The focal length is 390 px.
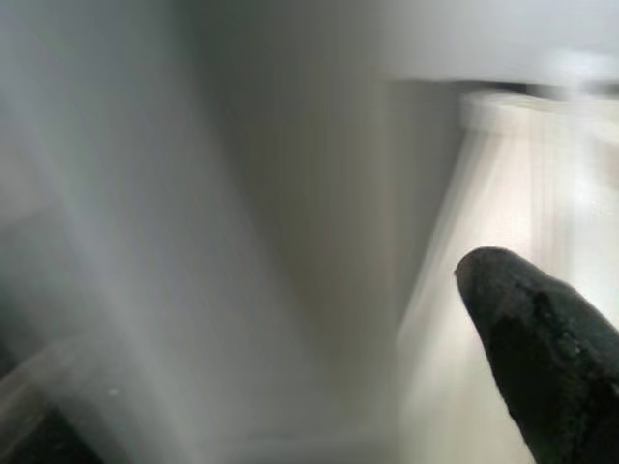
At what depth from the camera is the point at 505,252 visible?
89 mm

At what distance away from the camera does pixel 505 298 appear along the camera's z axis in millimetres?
78

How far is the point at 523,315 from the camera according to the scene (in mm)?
72

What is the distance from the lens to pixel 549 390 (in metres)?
0.065

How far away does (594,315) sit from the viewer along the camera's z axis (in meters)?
0.069

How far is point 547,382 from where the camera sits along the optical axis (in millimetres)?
66

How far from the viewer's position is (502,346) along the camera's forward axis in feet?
0.249

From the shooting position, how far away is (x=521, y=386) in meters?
0.070
